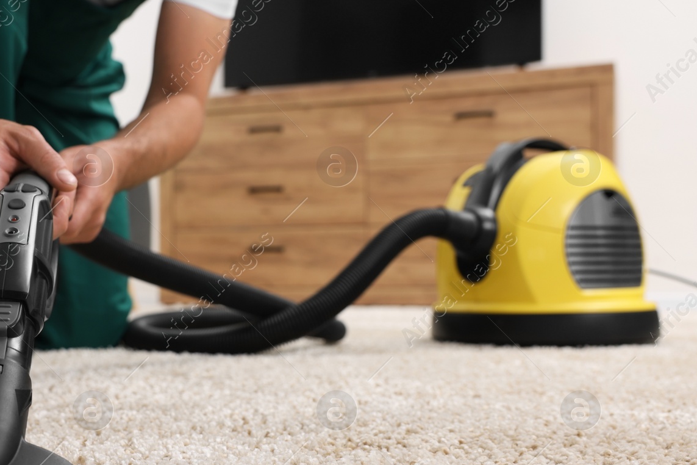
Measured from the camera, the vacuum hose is 1.61 m away.
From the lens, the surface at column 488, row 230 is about 1.66 m away.
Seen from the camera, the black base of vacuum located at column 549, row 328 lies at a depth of 1.61 m.
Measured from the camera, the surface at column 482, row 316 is 1.67 m away.
